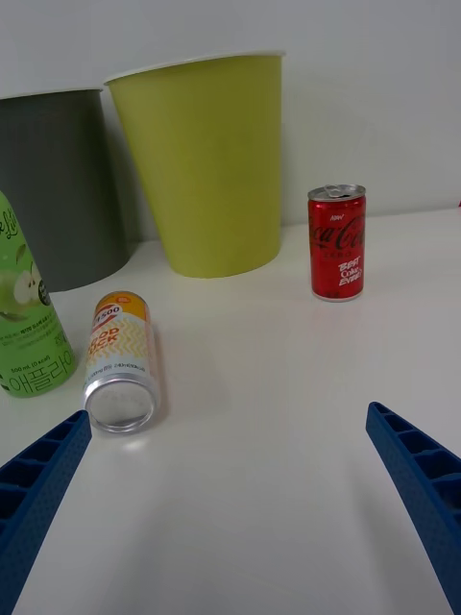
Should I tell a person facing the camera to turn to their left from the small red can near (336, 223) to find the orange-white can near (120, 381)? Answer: no
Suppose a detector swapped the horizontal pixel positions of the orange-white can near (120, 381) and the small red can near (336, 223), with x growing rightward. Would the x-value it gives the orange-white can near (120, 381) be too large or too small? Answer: too large
